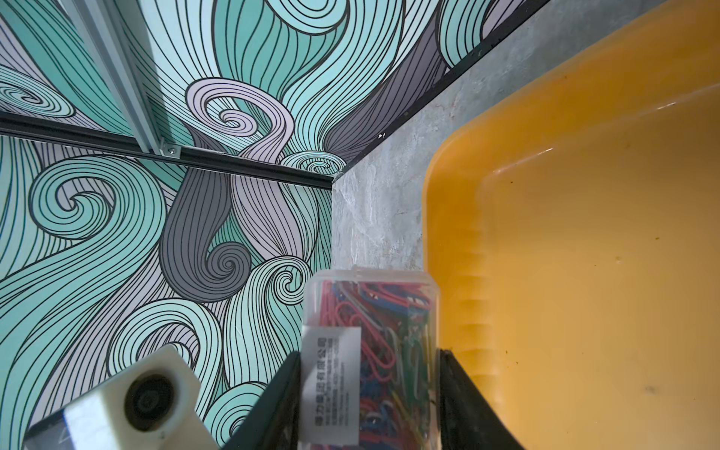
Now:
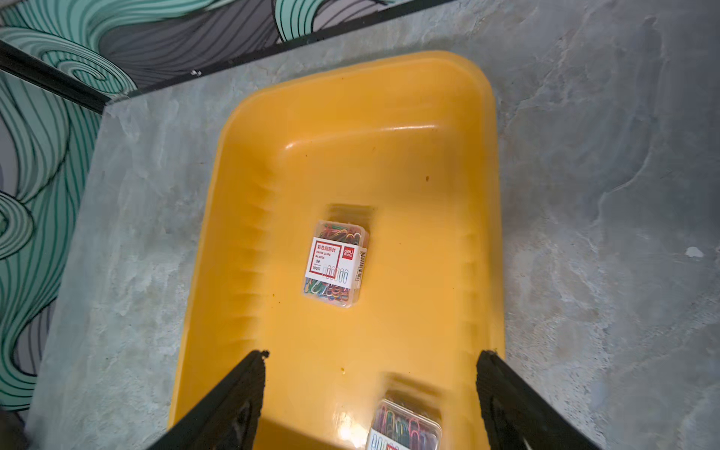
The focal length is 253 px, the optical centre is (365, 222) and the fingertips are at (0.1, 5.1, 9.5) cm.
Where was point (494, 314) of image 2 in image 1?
out of view
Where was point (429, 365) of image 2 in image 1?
out of view
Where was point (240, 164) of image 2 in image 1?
[444, 210]
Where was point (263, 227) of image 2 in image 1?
[477, 272]
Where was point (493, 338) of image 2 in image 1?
out of view
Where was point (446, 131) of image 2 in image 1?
out of view
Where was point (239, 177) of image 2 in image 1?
[445, 226]
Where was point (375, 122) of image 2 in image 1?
[617, 113]
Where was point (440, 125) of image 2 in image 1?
out of view
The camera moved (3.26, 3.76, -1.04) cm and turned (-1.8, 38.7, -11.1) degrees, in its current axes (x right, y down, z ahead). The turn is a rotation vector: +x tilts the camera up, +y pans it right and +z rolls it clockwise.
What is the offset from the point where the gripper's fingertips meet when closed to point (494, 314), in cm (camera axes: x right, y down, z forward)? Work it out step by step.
In image 1: out of view, so can't triangulate
Depth ≈ 15.3 cm
Right of the camera ≈ 7.8 cm
Down from the camera ≈ 5.2 cm
Offset = (right, down, depth) − fingertips = (7.8, 5.2, 15.3) − (0.1, 5.1, 9.5) = (7.7, 0.1, 5.8) cm
If I closed now, would that point be between the fingertips? no
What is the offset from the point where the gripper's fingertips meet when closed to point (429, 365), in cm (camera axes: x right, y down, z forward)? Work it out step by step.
In image 1: out of view, so can't triangulate
Depth ≈ 21.1 cm
Right of the camera ≈ 5.3 cm
Down from the camera ≈ 11.1 cm
Offset = (right, down, depth) − fingertips = (5.3, 11.1, 21.1) − (0.1, 5.1, 9.5) = (5.2, 6.0, 11.6) cm
If I closed now, would that point be between the fingertips? no
